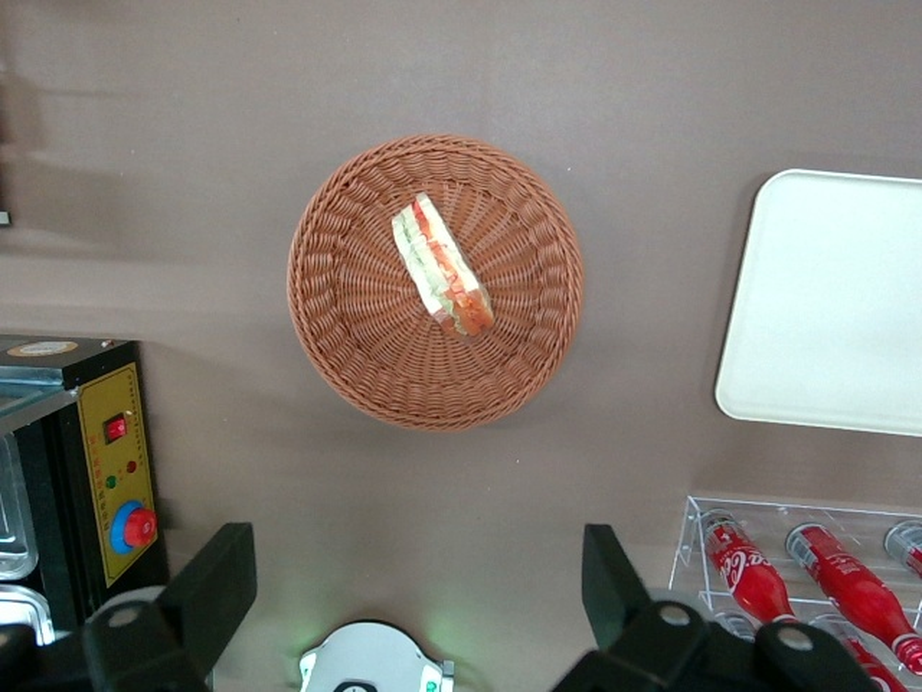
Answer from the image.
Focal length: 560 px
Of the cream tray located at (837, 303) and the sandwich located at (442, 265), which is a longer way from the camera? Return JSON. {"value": "cream tray"}
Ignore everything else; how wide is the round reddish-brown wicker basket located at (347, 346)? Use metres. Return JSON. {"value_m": 0.293}
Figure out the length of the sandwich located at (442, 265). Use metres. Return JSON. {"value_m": 0.148}
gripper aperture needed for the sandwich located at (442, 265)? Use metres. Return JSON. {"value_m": 0.051}
